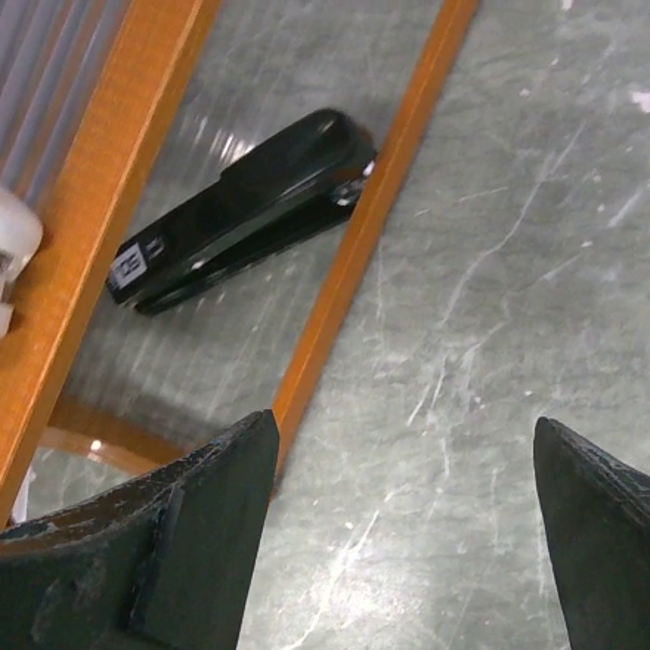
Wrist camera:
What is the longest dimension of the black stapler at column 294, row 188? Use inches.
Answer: Approx. 5.7 inches.
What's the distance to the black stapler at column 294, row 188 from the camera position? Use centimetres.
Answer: Approx. 25.3 centimetres.
